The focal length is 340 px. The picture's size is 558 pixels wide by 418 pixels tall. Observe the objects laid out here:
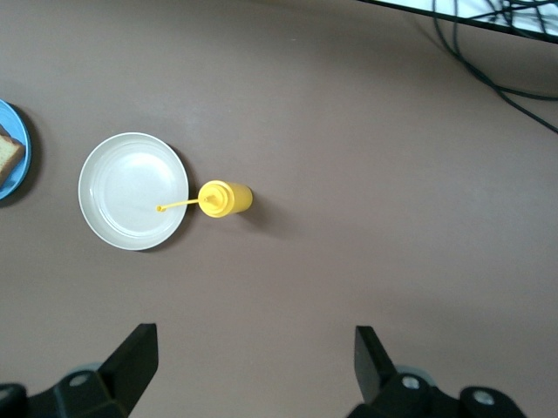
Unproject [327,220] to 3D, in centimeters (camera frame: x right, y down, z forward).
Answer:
(7.6, 1.7, 55.8)

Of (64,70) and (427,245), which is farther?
(64,70)

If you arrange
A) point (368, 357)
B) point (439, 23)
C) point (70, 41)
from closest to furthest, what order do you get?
1. point (368, 357)
2. point (439, 23)
3. point (70, 41)

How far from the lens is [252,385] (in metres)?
0.584

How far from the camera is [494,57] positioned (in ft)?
1.699

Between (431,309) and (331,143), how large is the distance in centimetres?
31.5

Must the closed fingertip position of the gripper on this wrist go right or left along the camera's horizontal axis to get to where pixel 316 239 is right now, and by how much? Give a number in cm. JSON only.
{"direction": "right", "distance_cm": 7.0}

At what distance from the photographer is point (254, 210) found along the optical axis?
0.570m

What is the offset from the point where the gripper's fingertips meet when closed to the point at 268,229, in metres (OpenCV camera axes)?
(-0.011, -0.028, 0.405)

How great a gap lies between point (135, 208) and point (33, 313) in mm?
290

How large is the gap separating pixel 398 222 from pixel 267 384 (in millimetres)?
356

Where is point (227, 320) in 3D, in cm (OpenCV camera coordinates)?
(-9.2, 19.2, 58.4)

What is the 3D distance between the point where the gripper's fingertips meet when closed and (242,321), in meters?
0.442

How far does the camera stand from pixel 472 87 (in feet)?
1.721

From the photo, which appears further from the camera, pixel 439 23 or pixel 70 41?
pixel 70 41

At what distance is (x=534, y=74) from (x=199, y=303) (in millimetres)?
654

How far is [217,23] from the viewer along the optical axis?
56.5 cm

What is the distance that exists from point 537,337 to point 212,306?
0.529 m

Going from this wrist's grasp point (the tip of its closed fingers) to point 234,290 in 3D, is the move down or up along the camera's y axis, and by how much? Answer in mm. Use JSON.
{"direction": "down", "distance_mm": 78}

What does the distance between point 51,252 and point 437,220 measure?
682 mm

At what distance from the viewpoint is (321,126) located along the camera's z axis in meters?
0.552

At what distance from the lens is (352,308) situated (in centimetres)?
55.9

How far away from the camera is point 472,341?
53.9 cm

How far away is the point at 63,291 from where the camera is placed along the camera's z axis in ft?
2.023

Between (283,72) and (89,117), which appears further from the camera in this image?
(89,117)

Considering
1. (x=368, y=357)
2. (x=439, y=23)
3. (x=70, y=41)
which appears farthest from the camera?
(x=70, y=41)

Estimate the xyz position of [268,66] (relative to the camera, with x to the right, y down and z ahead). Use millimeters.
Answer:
(-22, -239, 558)
